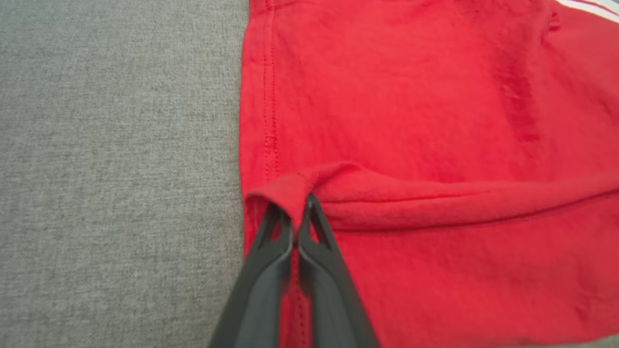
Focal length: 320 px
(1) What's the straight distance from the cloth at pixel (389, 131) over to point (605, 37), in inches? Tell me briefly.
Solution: Approximately 7.9 inches.
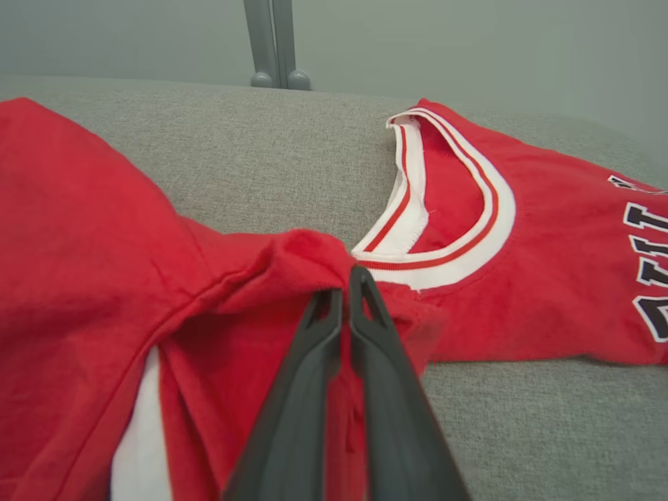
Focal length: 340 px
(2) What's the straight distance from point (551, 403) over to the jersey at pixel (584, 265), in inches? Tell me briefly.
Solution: Approximately 2.7 inches.
